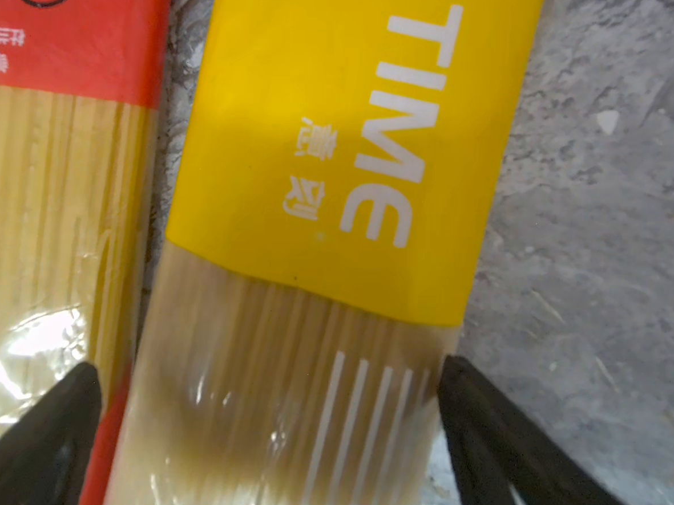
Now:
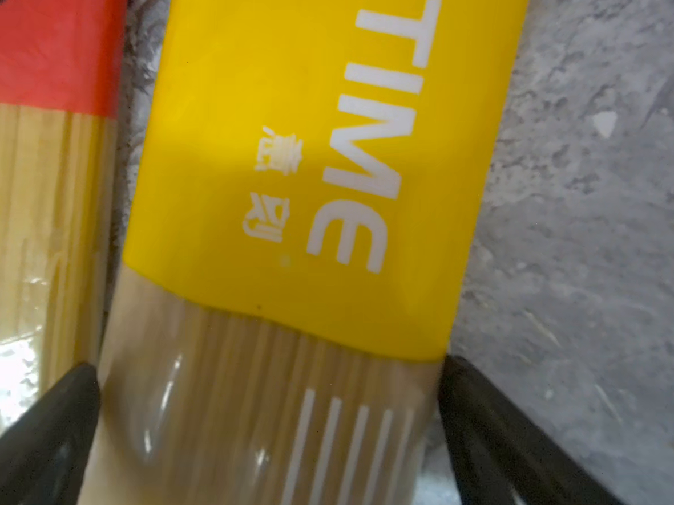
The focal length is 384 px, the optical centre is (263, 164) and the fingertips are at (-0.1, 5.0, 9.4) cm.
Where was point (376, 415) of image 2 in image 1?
[399, 375]
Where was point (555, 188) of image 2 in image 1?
[561, 179]
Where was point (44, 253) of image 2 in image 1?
[95, 230]
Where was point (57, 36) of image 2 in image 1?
[111, 34]
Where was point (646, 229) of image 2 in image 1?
[644, 218]
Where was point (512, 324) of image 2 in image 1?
[520, 302]
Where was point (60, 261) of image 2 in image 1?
[109, 238]
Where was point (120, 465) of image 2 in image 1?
[167, 414]
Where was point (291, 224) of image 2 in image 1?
[326, 204]
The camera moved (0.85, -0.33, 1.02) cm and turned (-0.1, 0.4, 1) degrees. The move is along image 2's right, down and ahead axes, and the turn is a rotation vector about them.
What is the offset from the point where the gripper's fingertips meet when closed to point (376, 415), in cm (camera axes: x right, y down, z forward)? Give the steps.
Match in image 1: (399, 375)
Lens distortion: small
With the camera's turn undone = (399, 375) rotated by (0.1, -0.4, -1) degrees = (400, 371)
Shift in y = 371 - 415 = -44 px
Pixels from centre = 371 - 164 = 207 px
Depth = (focal length * move down - pixels from centre * move ahead) / shift = (384 * (-0.33) - 207 * 1.02) / (-44) = (-126.72 - 211.14) / (-44) = -337.86 / (-44) = 7.7 cm
Right of the camera ~ 2.3 cm
Down from the camera ~ 4.7 cm
From the fingertips = (right, down, depth) - fingertips = (2.3, 4.7, 7.7) - (-0.1, 5.0, 9.4) = (2.4, -0.3, -1.7) cm
If I closed now, would that point be between the fingertips? maybe
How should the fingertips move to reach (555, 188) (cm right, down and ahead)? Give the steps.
Match in image 1: (561, 179)
Lens distortion: small
With the camera's turn undone = (561, 179) rotated by (0.1, -0.4, -1) degrees = (557, 173)
Shift in y = 173 - 188 = -15 px
Pixels from centre = 173 - 164 = 9 px
Depth = (focal length * move down - pixels from centre * move ahead) / shift = (384 * (-0.33) - 9 * 1.02) / (-15) = (-126.72 - 9.18) / (-15) = -135.9 / (-15) = 9.1 cm
Right of the camera = (x - centre x) * depth / focal length = (555 - 263) * 9.1 / 384 = 6.9 cm
Down from the camera = (y - centre y) * depth / focal length = (188 - 164) * 9.1 / 384 = 0.6 cm
From the fingertips = (right, down, depth) - fingertips = (6.9, 0.6, 9.1) - (-0.1, 5.0, 9.4) = (7.0, -4.4, -0.3) cm
If I closed now, would that point be between the fingertips? no
